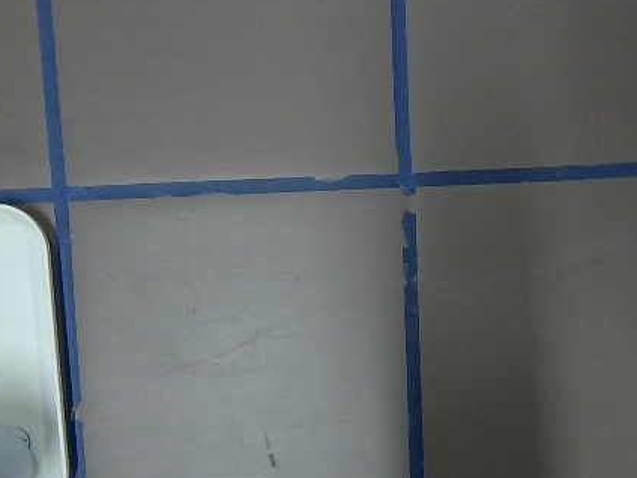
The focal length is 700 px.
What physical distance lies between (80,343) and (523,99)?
35.2 cm

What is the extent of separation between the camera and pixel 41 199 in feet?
1.625

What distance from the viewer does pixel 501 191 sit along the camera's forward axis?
476mm

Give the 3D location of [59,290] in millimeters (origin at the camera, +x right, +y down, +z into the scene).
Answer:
(-181, 37, 498)

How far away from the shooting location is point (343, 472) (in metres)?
0.494

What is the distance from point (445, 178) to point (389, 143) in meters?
0.045

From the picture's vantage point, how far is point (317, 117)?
481 mm

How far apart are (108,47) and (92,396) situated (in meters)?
0.243

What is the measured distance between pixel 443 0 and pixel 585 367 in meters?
0.271

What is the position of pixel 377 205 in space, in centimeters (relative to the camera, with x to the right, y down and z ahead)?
(4.1, -2.3, 48.2)

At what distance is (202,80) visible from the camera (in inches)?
19.06

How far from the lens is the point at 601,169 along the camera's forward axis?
0.471 meters

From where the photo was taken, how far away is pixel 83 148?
0.492m

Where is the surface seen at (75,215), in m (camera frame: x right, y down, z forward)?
(-0.168, -0.016, 0.495)

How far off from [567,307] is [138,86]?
333mm

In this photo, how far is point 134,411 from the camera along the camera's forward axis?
1.642 feet

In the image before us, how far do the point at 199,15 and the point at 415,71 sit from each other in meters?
0.151

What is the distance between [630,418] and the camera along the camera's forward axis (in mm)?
479
